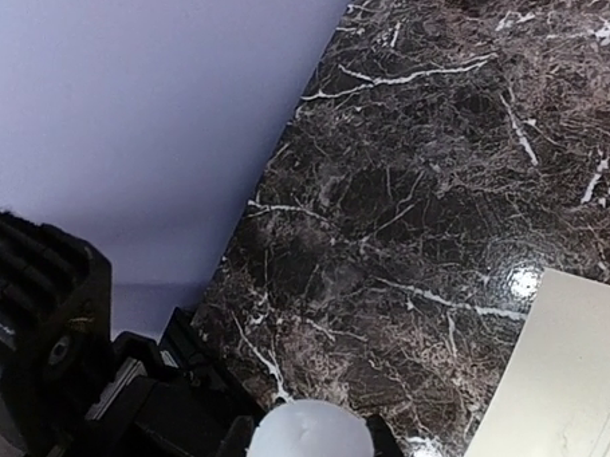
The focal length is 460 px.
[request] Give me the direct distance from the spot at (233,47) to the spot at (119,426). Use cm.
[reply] 56.4
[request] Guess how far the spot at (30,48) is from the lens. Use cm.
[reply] 44.5
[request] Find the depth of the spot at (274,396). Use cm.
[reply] 45.9
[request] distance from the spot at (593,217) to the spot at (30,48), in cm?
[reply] 59.1
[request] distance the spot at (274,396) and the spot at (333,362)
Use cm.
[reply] 8.6
